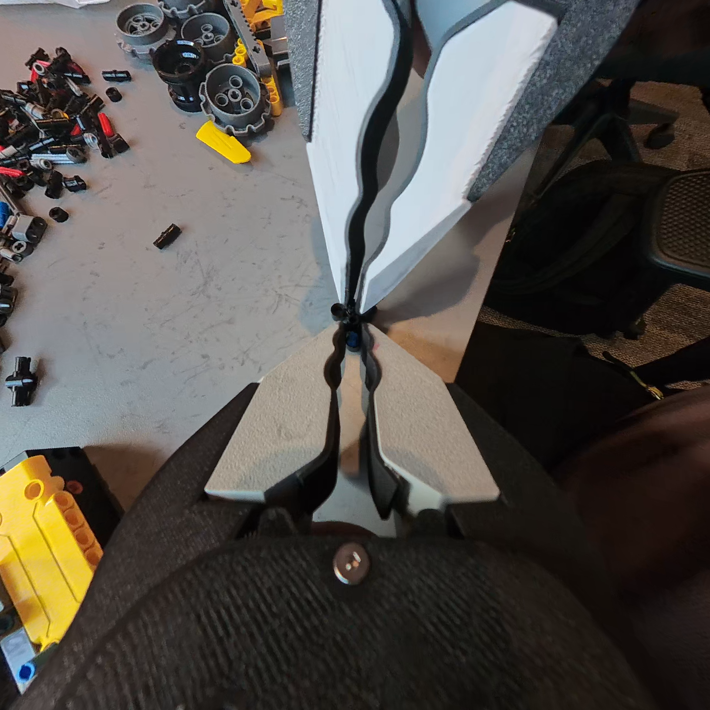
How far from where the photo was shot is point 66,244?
0.550 ft

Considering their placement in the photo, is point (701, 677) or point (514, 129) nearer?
point (514, 129)

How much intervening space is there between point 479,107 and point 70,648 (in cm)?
14.1

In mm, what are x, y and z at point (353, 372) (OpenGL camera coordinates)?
(-1, -9, -150)

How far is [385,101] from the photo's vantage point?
94mm

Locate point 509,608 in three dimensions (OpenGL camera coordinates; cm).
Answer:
(2.3, -3.8, -4.5)

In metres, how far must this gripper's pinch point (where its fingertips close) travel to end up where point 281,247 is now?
0.06

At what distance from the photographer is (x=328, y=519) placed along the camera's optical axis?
0.13 metres

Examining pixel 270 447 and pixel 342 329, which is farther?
pixel 342 329

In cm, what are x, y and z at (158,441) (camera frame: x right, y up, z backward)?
(-9.4, -4.1, -14.2)

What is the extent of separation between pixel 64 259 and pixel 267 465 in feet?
0.62

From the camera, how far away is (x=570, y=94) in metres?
0.07

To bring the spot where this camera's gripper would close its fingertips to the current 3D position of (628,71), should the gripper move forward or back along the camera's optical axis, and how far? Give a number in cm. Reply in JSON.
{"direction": "forward", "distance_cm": 42.2}

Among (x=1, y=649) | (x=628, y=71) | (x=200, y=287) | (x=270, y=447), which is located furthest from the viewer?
(x=628, y=71)

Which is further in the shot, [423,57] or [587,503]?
[587,503]

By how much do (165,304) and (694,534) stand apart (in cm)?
26.6

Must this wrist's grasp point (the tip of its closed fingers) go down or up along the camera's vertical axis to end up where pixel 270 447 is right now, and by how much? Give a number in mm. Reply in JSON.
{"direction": "down", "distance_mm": 38}

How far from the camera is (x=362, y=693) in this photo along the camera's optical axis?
0.124 feet

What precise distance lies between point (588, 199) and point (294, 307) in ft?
1.95

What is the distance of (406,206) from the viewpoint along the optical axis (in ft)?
0.34

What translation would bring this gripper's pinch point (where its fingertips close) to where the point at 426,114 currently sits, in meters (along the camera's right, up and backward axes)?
(0.022, 0.057, 0.064)

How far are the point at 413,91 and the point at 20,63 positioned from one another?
264 mm

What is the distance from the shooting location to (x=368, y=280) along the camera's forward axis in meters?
0.12

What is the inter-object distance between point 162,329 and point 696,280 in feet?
0.97

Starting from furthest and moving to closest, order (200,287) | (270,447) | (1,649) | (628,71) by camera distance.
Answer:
(628,71), (200,287), (1,649), (270,447)

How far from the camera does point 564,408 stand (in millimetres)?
235

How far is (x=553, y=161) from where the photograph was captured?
0.99 meters
